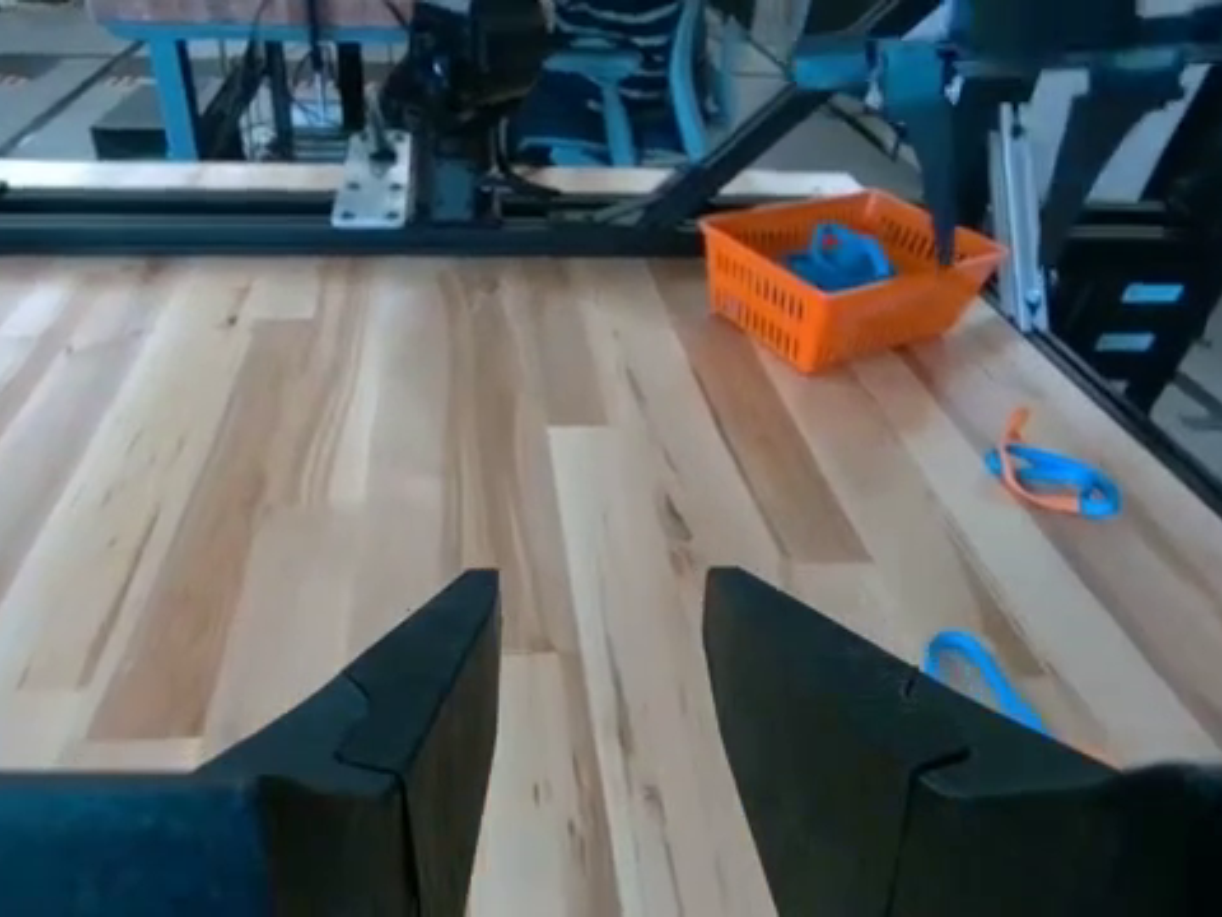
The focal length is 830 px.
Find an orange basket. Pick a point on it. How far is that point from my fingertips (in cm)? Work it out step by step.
Where the fingertips would meet: pixel (614, 609), depth ≈ 11.0 cm
Orange basket: pixel (818, 327), depth ≈ 44.5 cm
Ahead = object depth - fingertip depth = 44.5 - 11.0 = 33.5 cm
Right of the fingertips ≈ 14.2 cm
Down from the fingertips ≈ -9.4 cm
Distance = √(ahead² + right² + down²) = √(33.5² + 14.2² + (-9.4)²) = 37.6 cm
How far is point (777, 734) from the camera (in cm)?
8.2
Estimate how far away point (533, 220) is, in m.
0.581
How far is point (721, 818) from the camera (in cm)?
25.9
